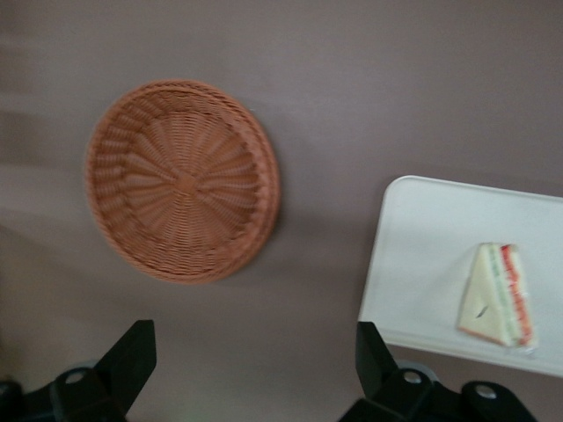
Give a pixel on a cream tray, and its distance along the optical axis in metres.
(x=423, y=256), 0.515 m
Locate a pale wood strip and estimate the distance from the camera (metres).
I can't spot any pale wood strip.
What's the camera's distance to the spot at pixel (x=210, y=193) (metres)?
0.524 m
Locate the sandwich and estimate the distance from the camera (metres).
(x=500, y=294), 0.507 m
